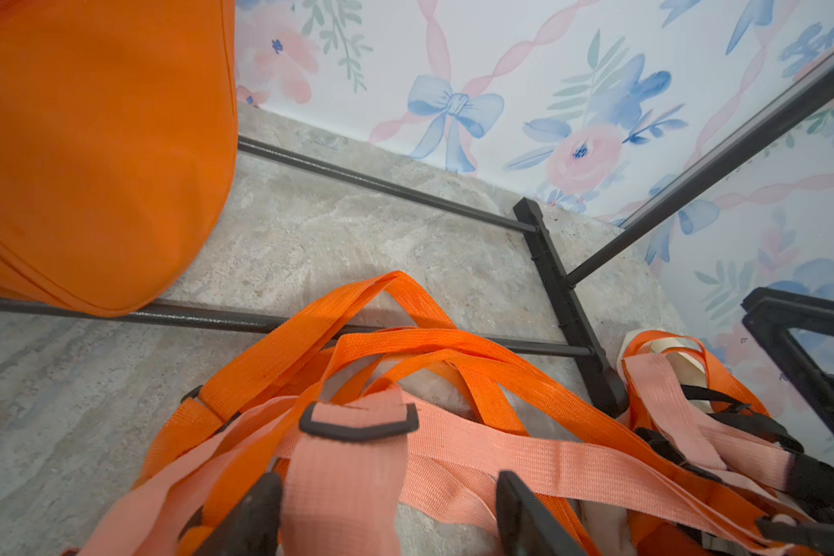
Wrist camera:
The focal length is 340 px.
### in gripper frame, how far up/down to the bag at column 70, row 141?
up 7.4 cm

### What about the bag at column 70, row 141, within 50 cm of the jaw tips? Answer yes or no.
yes

